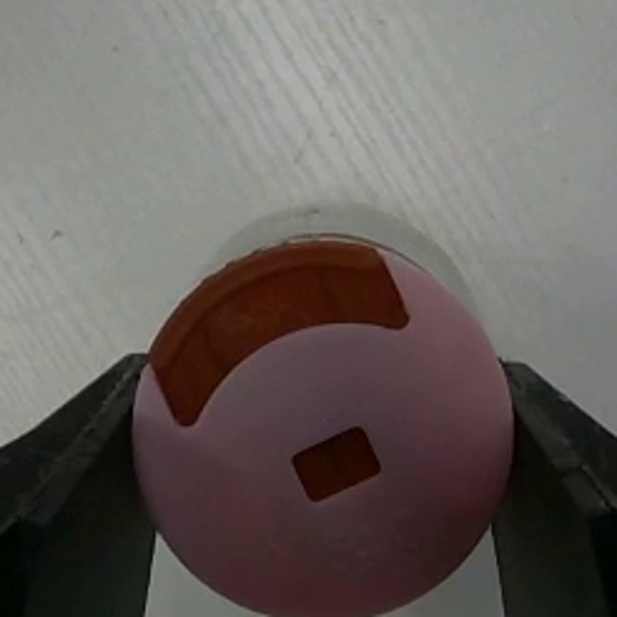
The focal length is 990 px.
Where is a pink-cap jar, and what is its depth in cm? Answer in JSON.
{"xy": [319, 447], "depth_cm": 12.1}
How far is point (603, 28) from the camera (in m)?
0.222
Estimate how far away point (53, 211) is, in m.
0.224
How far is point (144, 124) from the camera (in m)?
0.224
